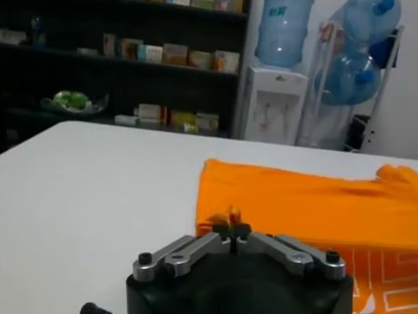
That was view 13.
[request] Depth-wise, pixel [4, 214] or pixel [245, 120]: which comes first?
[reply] pixel [4, 214]
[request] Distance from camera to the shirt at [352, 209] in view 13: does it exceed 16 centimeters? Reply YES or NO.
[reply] YES
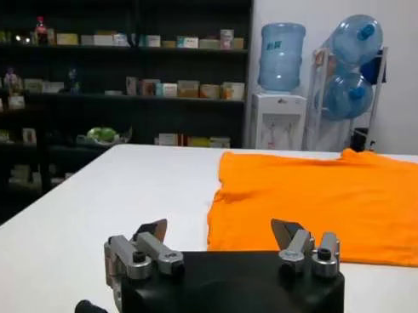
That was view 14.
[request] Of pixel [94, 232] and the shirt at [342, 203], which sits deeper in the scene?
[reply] shirt at [342, 203]
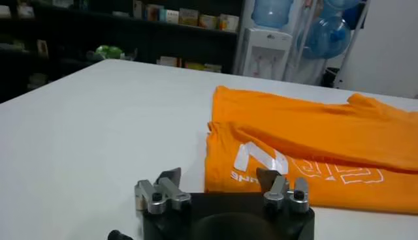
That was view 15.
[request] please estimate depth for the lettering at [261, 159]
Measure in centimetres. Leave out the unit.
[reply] 26.3
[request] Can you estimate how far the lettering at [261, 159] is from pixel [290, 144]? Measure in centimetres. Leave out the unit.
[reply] 5.5
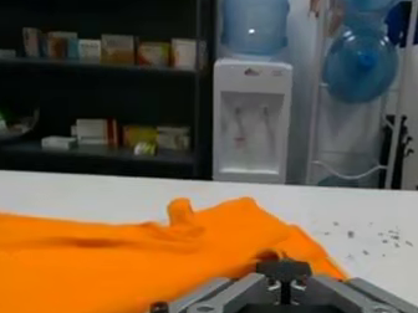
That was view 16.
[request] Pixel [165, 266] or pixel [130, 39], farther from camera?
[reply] pixel [130, 39]
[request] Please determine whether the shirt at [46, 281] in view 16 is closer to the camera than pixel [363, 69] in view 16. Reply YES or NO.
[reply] YES
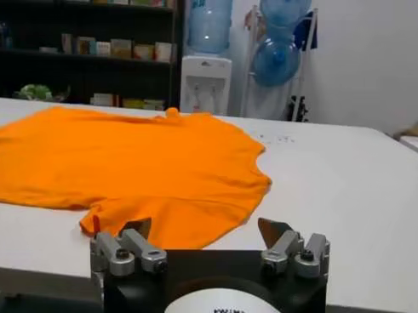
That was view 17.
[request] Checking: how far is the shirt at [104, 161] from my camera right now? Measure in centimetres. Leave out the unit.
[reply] 45.3
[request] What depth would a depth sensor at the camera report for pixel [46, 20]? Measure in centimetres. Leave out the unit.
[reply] 194.9
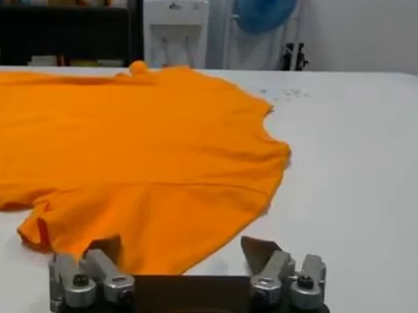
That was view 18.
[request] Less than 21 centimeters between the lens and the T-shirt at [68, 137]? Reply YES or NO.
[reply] NO
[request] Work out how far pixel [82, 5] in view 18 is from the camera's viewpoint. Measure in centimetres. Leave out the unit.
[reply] 174.8
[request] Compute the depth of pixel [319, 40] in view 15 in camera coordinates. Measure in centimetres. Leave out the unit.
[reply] 143.4
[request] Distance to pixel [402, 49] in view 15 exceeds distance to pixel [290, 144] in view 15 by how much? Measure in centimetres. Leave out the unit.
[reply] 150.2
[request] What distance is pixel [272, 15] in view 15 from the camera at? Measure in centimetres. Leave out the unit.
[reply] 147.3
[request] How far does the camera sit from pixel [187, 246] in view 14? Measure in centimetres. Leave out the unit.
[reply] 34.4
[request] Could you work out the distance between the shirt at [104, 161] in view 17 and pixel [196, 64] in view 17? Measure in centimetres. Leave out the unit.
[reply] 131.6
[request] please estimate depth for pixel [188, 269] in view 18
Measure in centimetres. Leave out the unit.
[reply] 21.7
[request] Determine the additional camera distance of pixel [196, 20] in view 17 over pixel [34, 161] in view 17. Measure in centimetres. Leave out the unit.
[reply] 121.5
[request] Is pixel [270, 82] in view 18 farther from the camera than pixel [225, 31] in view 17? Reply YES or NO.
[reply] NO
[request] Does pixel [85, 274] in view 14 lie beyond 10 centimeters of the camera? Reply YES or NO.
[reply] YES
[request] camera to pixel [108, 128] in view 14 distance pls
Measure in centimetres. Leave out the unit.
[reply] 195.9
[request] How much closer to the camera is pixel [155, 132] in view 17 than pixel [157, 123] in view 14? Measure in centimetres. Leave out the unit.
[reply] 151.9
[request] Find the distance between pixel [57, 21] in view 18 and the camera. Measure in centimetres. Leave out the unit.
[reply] 185.4
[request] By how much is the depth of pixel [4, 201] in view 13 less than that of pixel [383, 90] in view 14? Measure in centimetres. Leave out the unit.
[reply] 167.8
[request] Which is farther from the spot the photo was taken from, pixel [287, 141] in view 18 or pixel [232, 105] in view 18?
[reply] pixel [232, 105] in view 18
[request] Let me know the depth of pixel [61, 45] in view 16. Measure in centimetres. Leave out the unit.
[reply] 193.6
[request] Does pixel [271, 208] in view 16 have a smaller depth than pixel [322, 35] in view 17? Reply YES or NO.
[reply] YES
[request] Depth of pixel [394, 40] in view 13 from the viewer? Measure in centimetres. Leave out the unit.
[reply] 145.3
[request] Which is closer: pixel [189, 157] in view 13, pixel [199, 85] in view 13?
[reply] pixel [189, 157] in view 13
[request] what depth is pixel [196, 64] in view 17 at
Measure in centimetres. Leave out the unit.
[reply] 164.7
